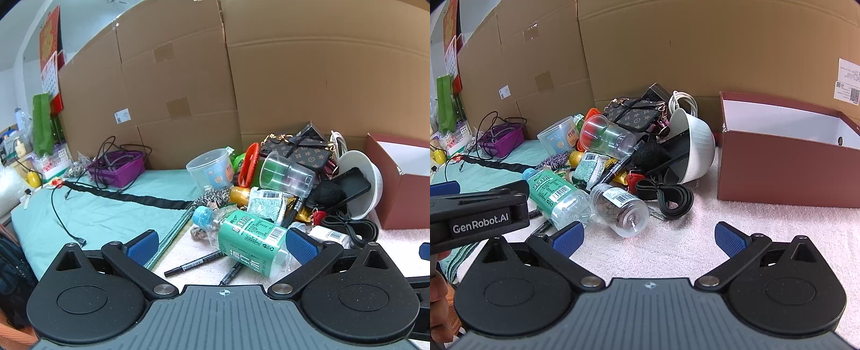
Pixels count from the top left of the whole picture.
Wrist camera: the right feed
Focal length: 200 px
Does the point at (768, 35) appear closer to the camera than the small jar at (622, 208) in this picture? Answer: No
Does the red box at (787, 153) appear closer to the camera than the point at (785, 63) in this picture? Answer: Yes
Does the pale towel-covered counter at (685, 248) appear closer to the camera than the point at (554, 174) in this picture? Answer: Yes
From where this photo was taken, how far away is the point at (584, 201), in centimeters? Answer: Close to 24.5 centimeters.
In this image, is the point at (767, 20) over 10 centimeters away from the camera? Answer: Yes
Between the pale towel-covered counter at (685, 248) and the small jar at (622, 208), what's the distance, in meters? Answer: The distance is about 0.086 meters.
